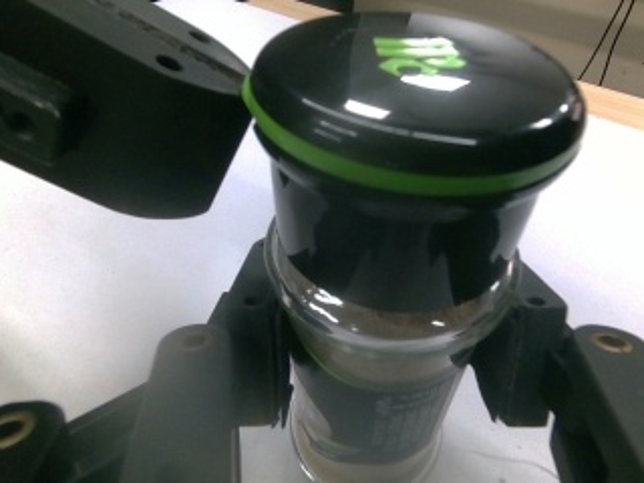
greater camera distance (the spot at pixel <83, 270>, the black cap @ <413, 91>):
the spot at pixel <83, 270>
the jar @ <393, 353> depth:
5.9 centimeters
estimated 3D distance, the black cap @ <413, 91> to the spot at pixel <222, 137>:
2.8 centimeters
depth of the spot at pixel <556, 200>:
20.3 centimeters
depth at the spot at pixel <459, 343>:
6.0 centimeters
sensor-to-spot at pixel <13, 198> distance:
20.7 centimeters
